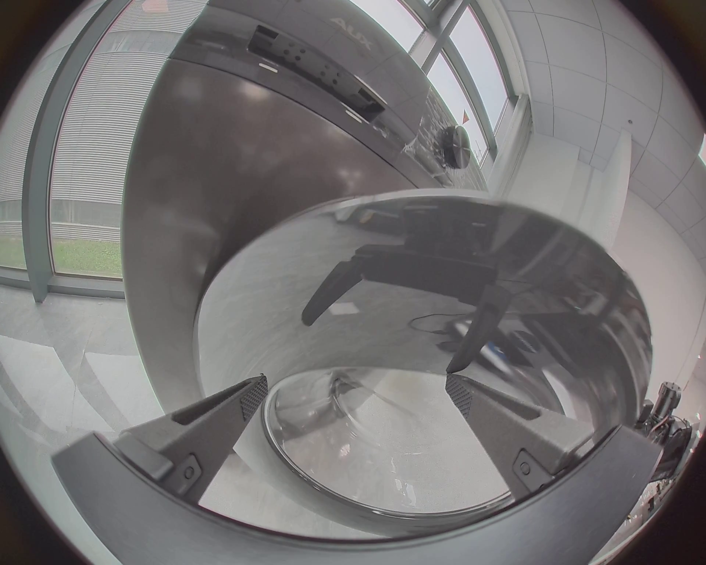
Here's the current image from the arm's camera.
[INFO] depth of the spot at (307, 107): 108 mm
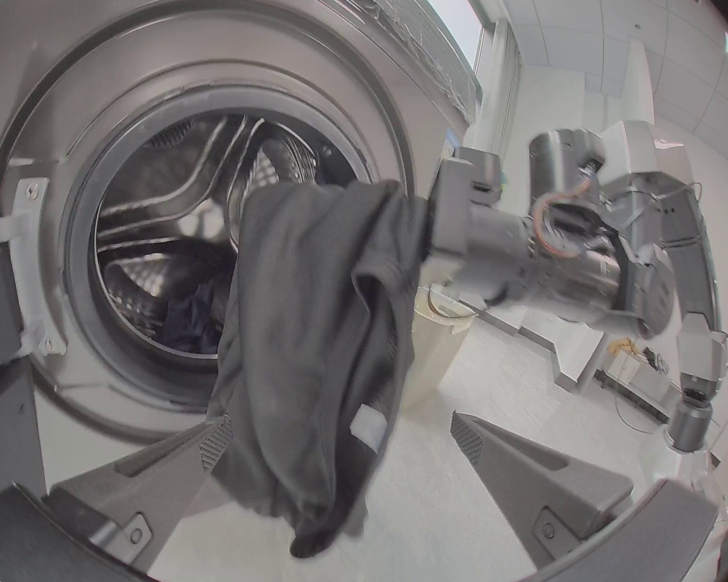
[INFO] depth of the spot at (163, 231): 322 mm
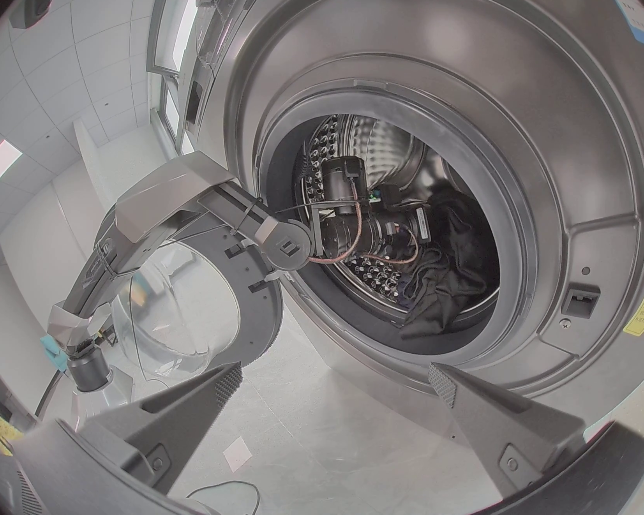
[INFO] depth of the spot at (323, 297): 345 mm
